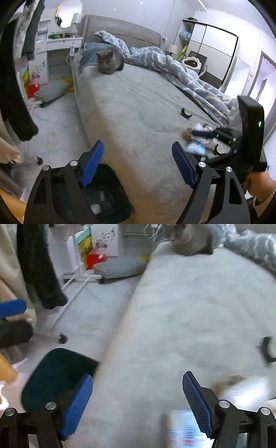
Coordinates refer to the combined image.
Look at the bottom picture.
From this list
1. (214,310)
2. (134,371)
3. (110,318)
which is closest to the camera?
(134,371)

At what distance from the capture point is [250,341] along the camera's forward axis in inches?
8.88

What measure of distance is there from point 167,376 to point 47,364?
36.0 centimetres

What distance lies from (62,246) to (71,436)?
1307mm

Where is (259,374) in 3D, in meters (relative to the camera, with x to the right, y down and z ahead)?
(0.190, 0.061, 0.180)

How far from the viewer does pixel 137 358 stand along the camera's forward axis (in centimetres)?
21.8

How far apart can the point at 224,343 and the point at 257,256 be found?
761 mm

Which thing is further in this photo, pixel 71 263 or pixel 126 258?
pixel 126 258

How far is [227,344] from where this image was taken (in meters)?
0.223

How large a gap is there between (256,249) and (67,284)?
141.5 centimetres

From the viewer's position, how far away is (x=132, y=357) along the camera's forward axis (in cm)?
22.1

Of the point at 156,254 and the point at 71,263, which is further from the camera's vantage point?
the point at 71,263

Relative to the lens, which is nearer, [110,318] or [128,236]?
[110,318]

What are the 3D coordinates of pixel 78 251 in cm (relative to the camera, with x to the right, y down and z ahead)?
(-52.2, -73.9, 114.2)

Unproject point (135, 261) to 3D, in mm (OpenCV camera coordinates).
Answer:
(-22, -680, 1300)

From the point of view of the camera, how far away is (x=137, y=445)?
13.3 cm

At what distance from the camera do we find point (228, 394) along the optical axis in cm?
13.2

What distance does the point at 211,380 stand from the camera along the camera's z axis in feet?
0.597

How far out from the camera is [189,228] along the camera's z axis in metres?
0.431

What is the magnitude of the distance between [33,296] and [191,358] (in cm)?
68.7

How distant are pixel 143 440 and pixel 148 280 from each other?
371mm

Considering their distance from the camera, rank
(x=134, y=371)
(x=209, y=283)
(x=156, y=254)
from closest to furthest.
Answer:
(x=134, y=371) → (x=209, y=283) → (x=156, y=254)

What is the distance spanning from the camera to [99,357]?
2.410 ft
